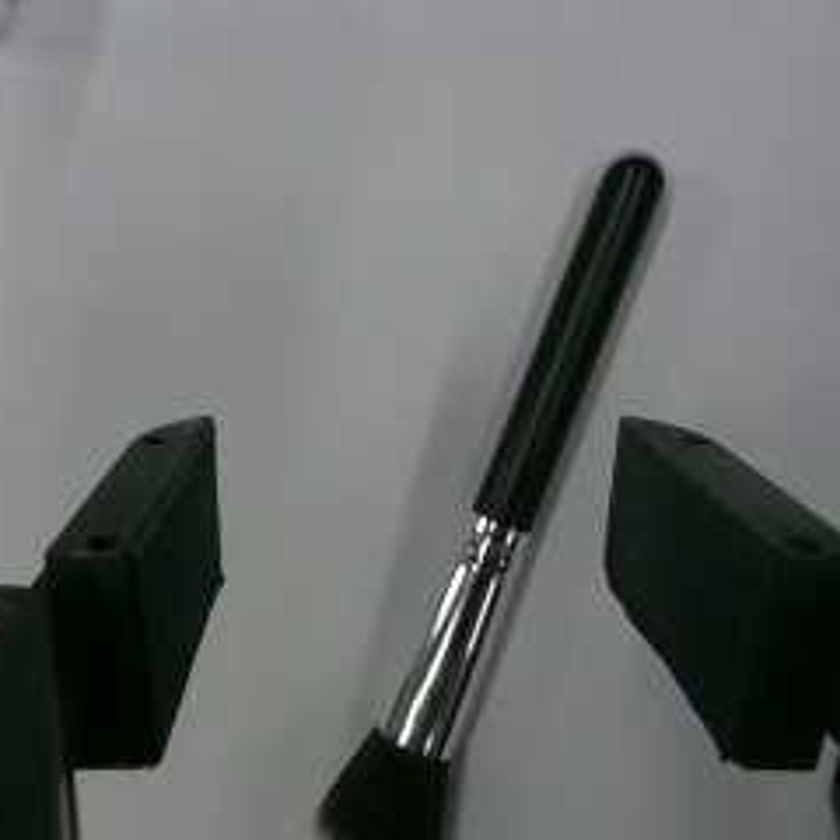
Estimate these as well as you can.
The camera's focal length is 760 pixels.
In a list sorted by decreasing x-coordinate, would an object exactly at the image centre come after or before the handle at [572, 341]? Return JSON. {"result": "after"}
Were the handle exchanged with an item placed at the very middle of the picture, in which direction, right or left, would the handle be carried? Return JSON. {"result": "left"}
